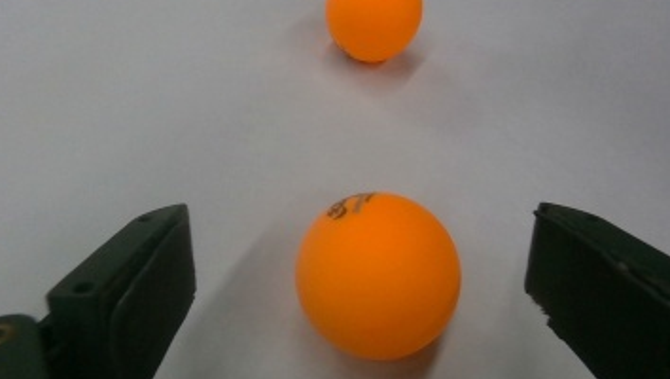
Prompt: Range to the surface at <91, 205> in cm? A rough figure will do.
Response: Maybe 13 centimetres.

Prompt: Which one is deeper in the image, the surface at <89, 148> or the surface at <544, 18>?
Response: The surface at <544, 18>, it's more distant.

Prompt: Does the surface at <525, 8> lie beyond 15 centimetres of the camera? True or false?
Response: true

